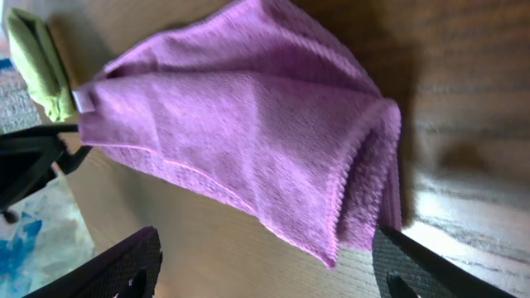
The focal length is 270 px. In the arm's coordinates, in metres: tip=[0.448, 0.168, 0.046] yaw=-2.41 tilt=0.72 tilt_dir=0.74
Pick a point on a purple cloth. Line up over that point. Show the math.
Purple cloth: pixel (238, 108)
Where the gripper would land: (302, 212)
Gap right in the image ≈ -0.047 m
Gap up in the image ≈ 0.033 m
Image right, in the arm's axes = (cos(yaw), sin(yaw)) = (cos(-2.41), sin(-2.41)) = (-0.744, -0.668)
Image up, in the arm's axes = (-sin(yaw), cos(yaw)) = (0.668, -0.744)
Move = gap right × image right + gap up × image up = -0.047 × (-0.744, -0.668) + 0.033 × (0.668, -0.744) = (0.057, 0.007) m
New position = tip + move = (0.448, 0.168) + (0.057, 0.007) = (0.505, 0.175) m
Length of the move = √(0.057² + 0.007²) = 0.057 m
Lined up to begin with (within 0.02 m)? 0.057 ≥ 0.02, so no
